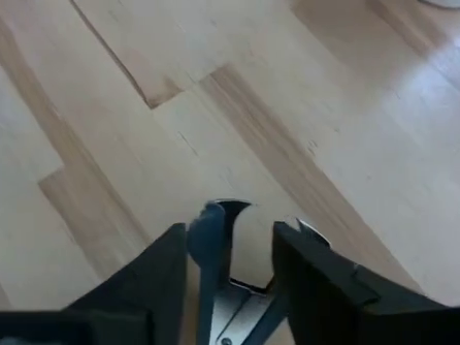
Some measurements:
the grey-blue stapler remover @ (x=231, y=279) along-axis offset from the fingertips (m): 0.010
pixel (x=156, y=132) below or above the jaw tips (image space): above
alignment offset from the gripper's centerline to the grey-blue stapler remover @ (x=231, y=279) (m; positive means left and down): [0.001, 0.021]
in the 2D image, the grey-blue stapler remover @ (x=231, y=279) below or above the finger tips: below
